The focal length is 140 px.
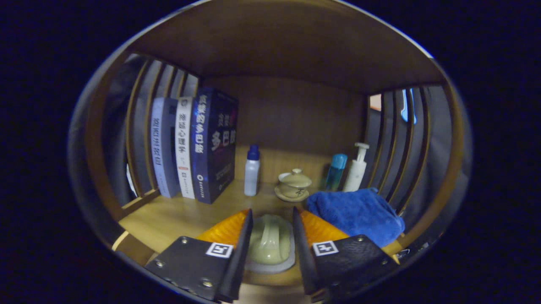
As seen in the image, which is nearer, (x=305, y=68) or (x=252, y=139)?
(x=305, y=68)

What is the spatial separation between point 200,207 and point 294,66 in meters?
0.417

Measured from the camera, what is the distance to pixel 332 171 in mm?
319

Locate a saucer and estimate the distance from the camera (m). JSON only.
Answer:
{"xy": [293, 199], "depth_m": 0.304}

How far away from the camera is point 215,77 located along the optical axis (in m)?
0.333

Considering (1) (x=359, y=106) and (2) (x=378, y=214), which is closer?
(2) (x=378, y=214)

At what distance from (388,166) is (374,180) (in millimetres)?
70

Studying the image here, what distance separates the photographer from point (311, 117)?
0.367m

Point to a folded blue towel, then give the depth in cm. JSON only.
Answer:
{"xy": [357, 213], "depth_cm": 19.4}

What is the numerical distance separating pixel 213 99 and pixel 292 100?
0.225 m

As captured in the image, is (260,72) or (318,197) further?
(260,72)

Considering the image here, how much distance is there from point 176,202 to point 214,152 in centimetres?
15.9

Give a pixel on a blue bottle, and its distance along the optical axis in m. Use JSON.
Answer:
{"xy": [336, 171], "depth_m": 0.313}

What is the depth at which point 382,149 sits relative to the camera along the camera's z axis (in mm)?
272

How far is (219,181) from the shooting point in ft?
1.000

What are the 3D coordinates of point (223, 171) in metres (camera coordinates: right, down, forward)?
(-0.123, 0.038, 0.321)

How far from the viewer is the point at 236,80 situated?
339mm

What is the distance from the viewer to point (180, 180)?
24.9 centimetres

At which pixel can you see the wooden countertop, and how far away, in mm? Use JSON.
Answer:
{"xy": [169, 219], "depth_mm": 174}

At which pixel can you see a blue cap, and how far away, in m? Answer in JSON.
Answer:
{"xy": [253, 153], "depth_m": 0.304}

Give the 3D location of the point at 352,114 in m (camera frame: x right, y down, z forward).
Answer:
(0.241, -0.152, 0.358)

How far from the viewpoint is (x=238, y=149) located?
39.5 cm

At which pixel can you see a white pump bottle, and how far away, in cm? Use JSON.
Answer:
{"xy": [357, 166], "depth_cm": 31.4}
